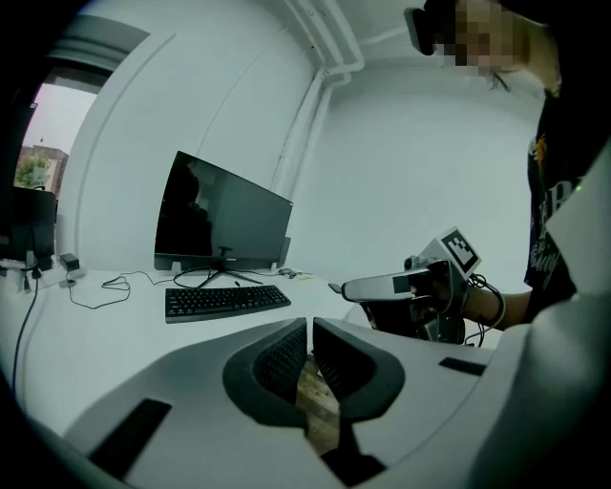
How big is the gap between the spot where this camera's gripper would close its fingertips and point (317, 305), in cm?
60.0

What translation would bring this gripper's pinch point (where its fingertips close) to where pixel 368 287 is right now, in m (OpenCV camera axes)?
(0.057, -0.010, 0.035)

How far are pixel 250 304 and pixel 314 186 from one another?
1.091m

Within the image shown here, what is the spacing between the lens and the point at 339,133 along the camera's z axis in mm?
1127

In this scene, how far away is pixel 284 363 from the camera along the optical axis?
7.4 centimetres

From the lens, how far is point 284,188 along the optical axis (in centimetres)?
108.3

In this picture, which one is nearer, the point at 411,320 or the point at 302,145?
the point at 411,320

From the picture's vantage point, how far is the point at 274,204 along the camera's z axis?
29.19 inches

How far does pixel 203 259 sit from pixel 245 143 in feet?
2.345

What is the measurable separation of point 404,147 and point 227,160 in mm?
1239

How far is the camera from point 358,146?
1042mm

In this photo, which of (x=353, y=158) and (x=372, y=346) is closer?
(x=372, y=346)

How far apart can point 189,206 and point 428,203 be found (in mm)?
1310

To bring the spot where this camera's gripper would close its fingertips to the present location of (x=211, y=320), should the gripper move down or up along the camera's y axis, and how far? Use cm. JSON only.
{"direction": "down", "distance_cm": 16.0}

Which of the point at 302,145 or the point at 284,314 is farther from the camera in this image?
the point at 302,145

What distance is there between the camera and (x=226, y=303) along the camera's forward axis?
411 mm

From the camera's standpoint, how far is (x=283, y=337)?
7.5 cm

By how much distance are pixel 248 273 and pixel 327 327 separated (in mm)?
803

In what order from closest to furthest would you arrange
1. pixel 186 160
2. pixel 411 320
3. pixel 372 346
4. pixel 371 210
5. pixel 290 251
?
pixel 372 346 → pixel 411 320 → pixel 186 160 → pixel 371 210 → pixel 290 251

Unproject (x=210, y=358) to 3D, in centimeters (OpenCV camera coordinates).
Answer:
(-4.3, 5.0, 4.8)

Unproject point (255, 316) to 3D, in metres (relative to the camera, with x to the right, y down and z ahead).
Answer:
(-0.175, 0.234, 0.440)

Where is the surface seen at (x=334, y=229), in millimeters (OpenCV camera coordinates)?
(211, -133, 1128)

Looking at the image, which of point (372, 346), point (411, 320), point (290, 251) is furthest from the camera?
point (290, 251)

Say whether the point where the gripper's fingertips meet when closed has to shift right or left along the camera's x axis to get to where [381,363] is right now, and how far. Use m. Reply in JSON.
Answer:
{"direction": "right", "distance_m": 0.023}

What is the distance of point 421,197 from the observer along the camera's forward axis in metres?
0.823

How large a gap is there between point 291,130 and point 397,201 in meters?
0.965

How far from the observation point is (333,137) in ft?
3.786
